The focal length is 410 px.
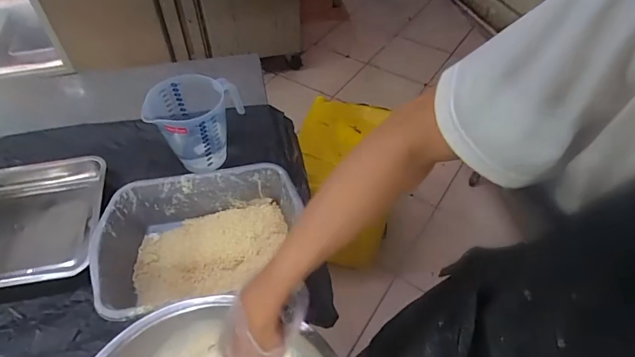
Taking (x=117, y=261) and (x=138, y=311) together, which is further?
(x=117, y=261)

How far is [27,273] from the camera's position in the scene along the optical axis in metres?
0.733

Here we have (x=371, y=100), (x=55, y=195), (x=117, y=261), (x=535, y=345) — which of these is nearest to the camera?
(x=535, y=345)

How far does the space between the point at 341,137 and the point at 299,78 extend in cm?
134.6

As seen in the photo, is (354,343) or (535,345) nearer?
(535,345)

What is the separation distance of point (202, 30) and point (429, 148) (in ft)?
7.638

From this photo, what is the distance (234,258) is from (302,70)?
2119mm

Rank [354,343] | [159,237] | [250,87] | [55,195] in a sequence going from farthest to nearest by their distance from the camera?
[354,343]
[250,87]
[55,195]
[159,237]

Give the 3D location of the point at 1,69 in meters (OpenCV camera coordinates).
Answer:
(-1.797, -0.622, 2.261)

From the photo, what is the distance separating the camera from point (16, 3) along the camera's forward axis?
2119mm

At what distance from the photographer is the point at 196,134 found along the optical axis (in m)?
0.857

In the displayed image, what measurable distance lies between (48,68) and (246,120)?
79.60 inches

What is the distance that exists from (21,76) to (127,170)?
74.86 inches

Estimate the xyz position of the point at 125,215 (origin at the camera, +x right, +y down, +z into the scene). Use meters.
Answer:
(-0.366, 0.069, 0.768)

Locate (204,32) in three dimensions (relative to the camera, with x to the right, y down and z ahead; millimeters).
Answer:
(-677, -875, 2410)

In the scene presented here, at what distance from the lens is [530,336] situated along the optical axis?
1.042 ft

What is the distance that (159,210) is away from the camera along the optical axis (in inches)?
31.18

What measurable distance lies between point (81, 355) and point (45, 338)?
79 millimetres

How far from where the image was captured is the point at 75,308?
70.5cm

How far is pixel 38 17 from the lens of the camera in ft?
7.158

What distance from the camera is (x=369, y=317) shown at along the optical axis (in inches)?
61.79

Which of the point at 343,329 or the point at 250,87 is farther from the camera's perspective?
the point at 343,329

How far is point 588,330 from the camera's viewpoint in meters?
0.254
